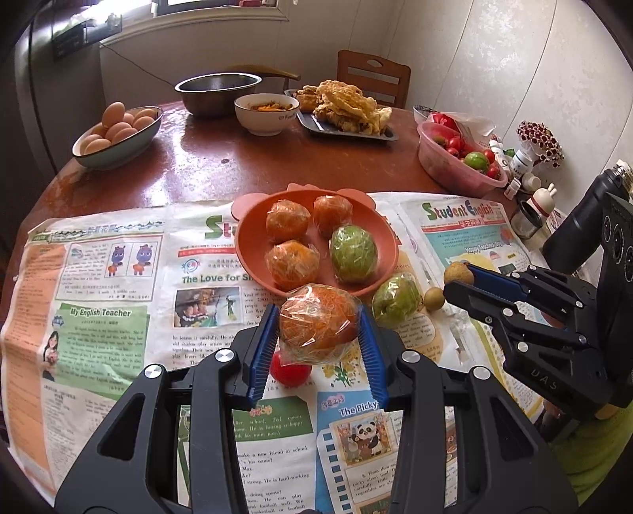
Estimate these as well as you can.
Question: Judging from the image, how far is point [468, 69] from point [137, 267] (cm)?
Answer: 125.0 centimeters.

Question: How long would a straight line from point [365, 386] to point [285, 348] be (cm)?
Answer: 10.9 centimeters.

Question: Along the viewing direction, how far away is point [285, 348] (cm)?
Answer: 10.5 centimeters.

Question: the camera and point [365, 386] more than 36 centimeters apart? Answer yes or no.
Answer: No.

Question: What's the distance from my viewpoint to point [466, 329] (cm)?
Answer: 22.3 centimeters.

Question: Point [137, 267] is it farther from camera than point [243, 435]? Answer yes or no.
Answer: Yes.

